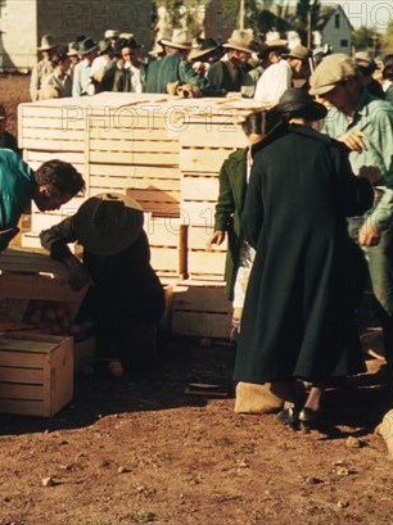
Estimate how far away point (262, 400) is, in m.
7.65
